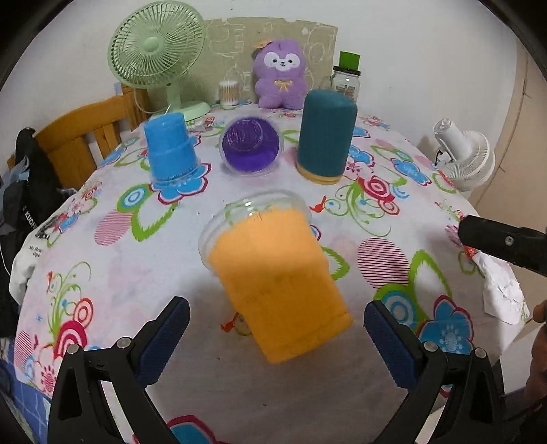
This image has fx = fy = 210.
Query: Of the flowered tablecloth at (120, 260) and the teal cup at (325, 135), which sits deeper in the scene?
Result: teal cup
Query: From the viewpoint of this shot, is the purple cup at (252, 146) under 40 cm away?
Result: yes
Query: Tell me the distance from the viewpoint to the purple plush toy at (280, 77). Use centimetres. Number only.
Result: 41.2
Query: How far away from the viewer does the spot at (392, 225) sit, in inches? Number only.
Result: 8.2
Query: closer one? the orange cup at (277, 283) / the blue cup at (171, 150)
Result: orange cup
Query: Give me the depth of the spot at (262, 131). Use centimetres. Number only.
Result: 27.6
